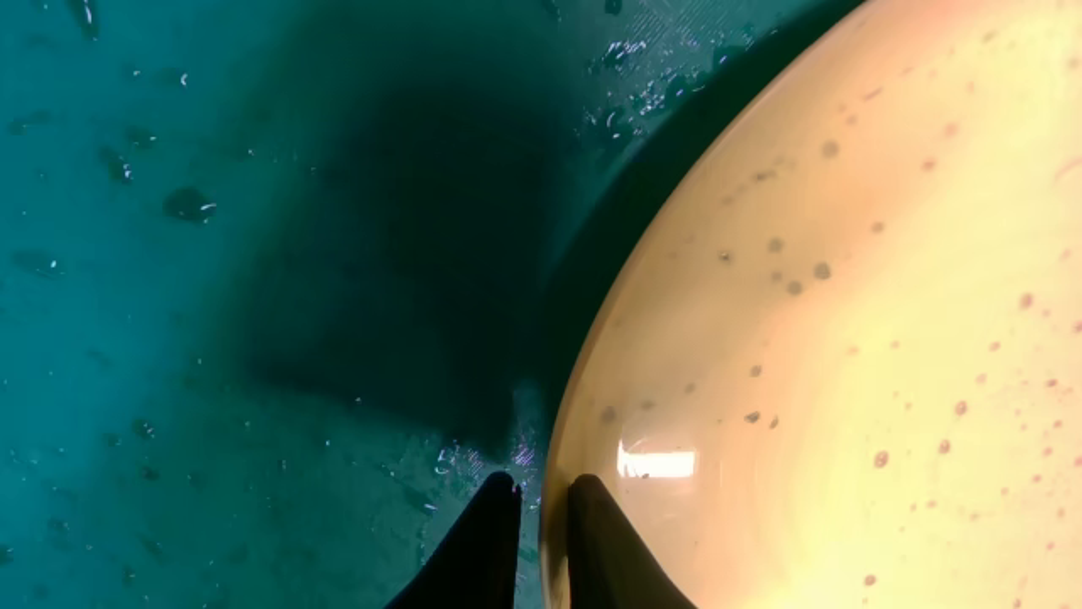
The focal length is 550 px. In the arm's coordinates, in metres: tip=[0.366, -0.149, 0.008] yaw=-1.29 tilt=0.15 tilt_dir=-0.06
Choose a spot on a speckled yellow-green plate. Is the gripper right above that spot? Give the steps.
Speckled yellow-green plate: at (820, 422)
Going straight down, the gripper lands at: (536, 473)
Gap right in the image ~ 0.056 m
Gap up in the image ~ 0.007 m
Image right, in the arm's axes = (cos(yaw), sin(yaw)) = (cos(-1.29), sin(-1.29)) = (0.277, -0.961)
Image up, in the arm's axes = (-sin(yaw), cos(yaw)) = (0.961, 0.277)
Move = gap right * image right + gap up * image up = 0.056 * (0.277, -0.961) + 0.007 * (0.961, 0.277) = (0.022, -0.052) m
New position = tip + move = (0.366, -0.149) + (0.022, -0.052) = (0.388, -0.201) m
Distance to move = sqrt(0.022**2 + (-0.052)**2) = 0.056 m
Lined up (within 0.02 m)? 0.056 >= 0.02, so no
